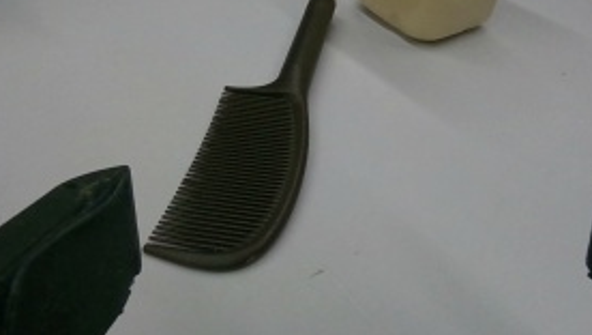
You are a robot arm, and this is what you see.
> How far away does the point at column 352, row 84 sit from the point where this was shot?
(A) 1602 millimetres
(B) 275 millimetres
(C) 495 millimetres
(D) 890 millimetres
(B)
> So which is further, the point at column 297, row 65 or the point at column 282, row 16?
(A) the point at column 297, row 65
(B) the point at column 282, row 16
(B)
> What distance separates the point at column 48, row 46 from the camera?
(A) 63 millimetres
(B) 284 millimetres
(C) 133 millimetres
(B)
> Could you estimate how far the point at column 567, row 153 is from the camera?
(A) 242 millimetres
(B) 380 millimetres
(A)
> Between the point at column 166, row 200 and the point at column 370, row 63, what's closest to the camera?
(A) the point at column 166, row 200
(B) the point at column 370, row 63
(A)
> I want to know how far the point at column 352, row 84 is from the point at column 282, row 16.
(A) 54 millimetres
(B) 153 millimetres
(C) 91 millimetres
(C)
